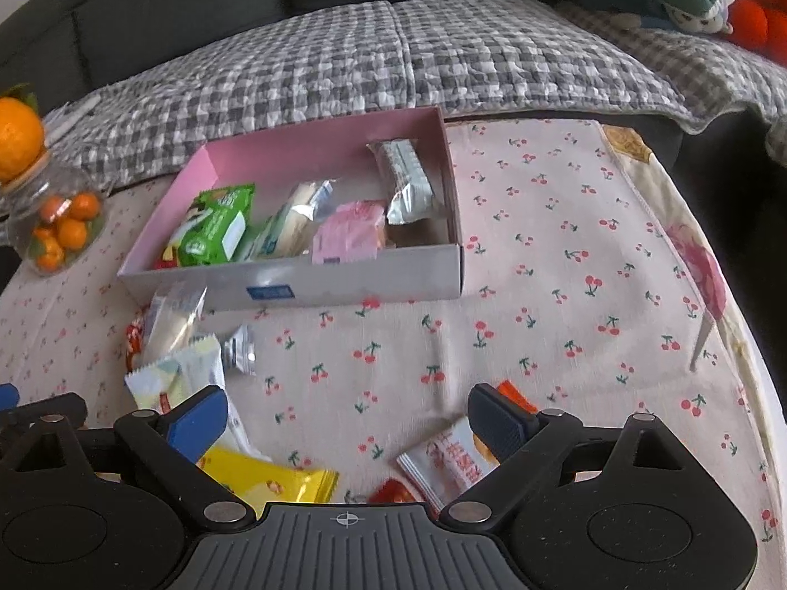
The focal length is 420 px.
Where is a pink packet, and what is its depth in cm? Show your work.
Location: (352, 234)
Edges: (315, 233), (384, 230)
Span in the image = sqrt((384 - 315)^2 + (233 - 230)^2) = 69 px
Physical span ≈ 4.2 cm
Distance from the camera = focal length * physical span / span in the image = 420 * 4.2 / 69 = 25.6 cm
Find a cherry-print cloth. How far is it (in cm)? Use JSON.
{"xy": [594, 302], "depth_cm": 23.2}
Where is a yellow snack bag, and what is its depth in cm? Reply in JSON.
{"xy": [259, 481], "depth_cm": 18.0}
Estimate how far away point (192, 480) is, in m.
0.064
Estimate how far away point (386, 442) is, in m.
0.207
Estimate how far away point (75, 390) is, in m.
0.283
